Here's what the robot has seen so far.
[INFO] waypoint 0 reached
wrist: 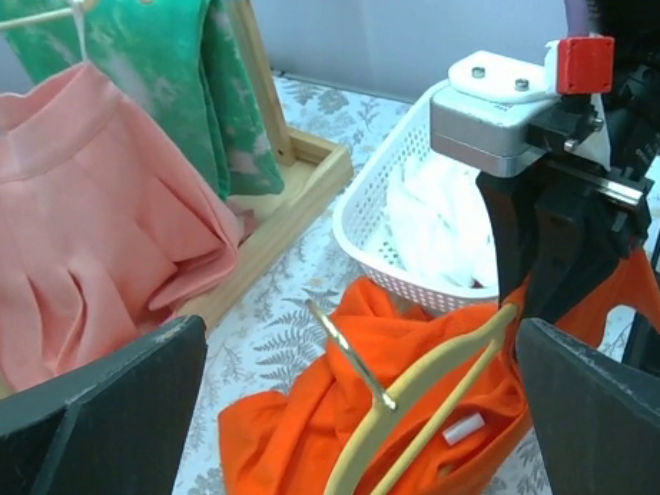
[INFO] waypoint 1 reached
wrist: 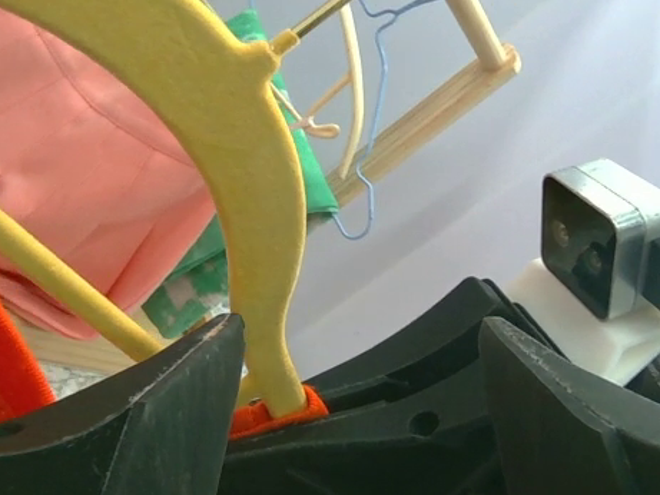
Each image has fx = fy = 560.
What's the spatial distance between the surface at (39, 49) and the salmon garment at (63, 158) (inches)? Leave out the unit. 4.0
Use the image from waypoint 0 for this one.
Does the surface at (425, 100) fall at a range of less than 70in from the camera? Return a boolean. true
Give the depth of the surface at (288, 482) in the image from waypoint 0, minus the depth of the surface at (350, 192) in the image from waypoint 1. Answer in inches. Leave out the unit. -7.4
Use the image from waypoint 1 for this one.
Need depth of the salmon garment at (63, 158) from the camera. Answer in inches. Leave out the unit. 19.0
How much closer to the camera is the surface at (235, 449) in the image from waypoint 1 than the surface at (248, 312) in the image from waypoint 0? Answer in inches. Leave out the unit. 20.7
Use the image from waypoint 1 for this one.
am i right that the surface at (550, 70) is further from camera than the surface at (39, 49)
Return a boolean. true
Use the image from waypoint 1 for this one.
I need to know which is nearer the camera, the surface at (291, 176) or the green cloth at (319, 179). surface at (291, 176)
